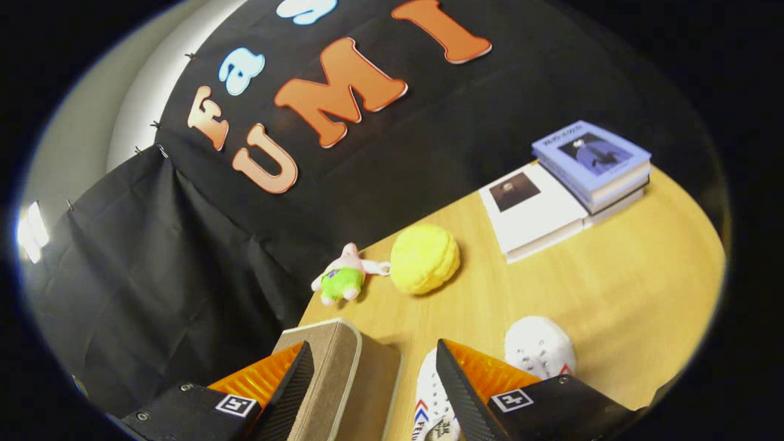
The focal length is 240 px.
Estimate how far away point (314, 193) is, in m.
0.883
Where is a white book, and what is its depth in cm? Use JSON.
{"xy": [537, 214], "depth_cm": 38.8}
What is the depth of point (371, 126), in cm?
64.8
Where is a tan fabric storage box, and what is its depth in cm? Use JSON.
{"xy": [345, 383], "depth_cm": 28.1}
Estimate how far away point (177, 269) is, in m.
0.786
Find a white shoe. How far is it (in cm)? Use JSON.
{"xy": [540, 353], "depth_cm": 21.7}
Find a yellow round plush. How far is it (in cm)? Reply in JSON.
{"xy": [424, 252], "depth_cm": 45.0}
